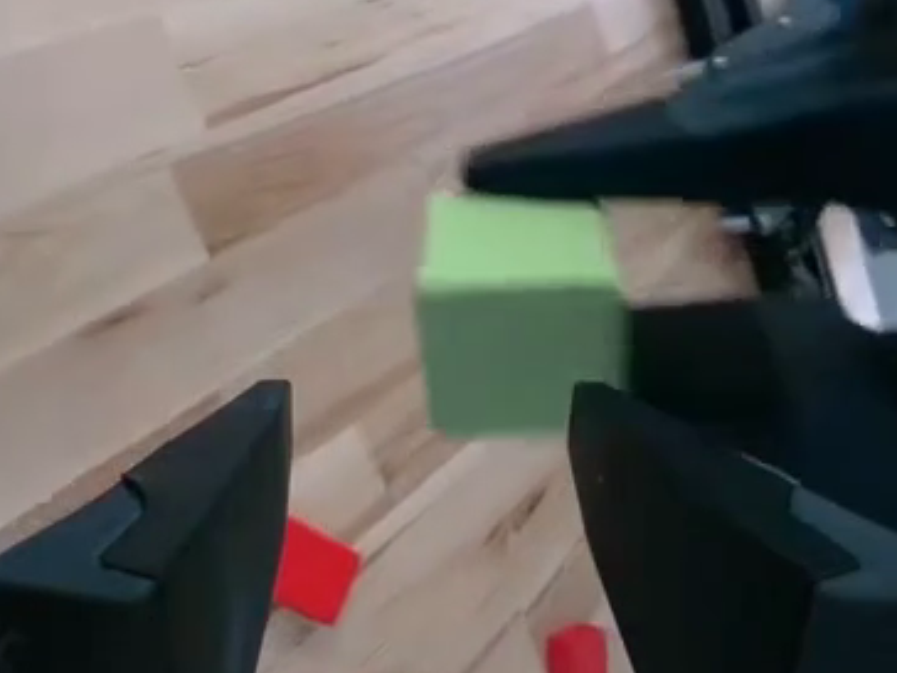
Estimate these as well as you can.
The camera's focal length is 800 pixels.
How much reach is still needed along the approach axis to get level with the green block located at 518,277?
=> approximately 1.8cm
Horizontal and vertical move so the jaws point at the green block located at 518,277?
=> right 1.2cm, up 1.5cm
